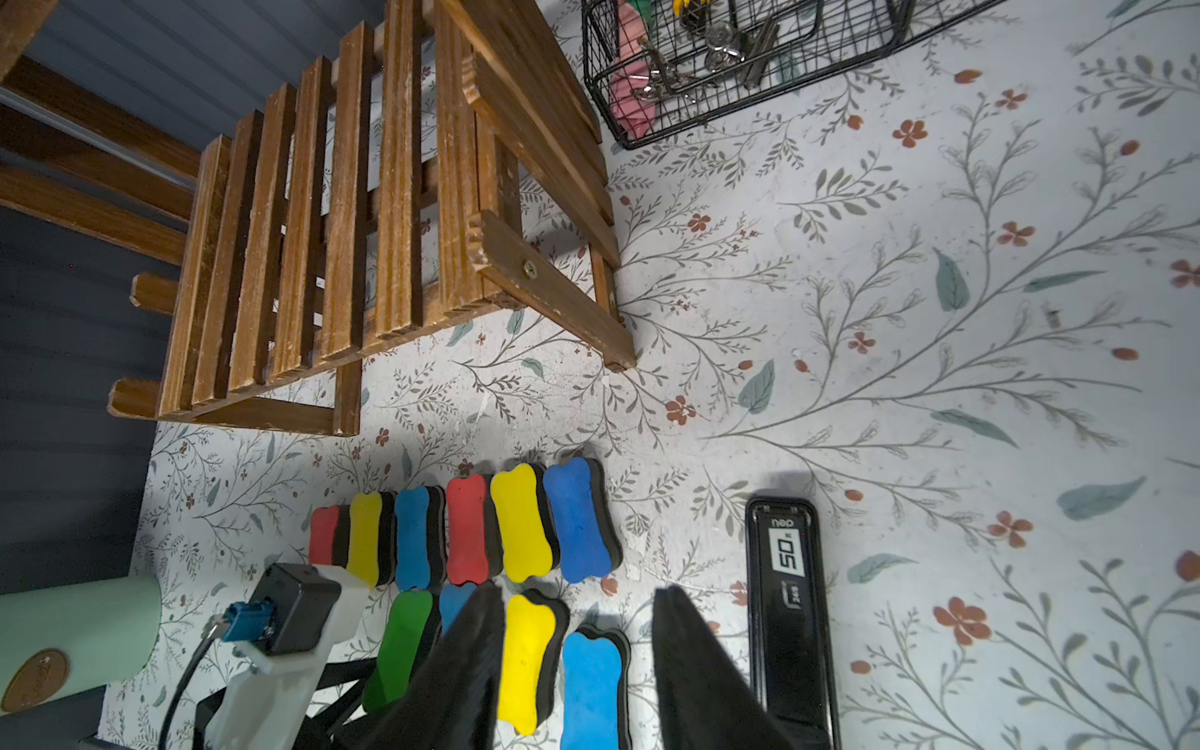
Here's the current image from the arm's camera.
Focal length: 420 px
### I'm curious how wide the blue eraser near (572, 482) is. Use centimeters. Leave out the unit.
3.7

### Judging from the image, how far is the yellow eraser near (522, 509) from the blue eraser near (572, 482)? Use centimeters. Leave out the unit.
4.4

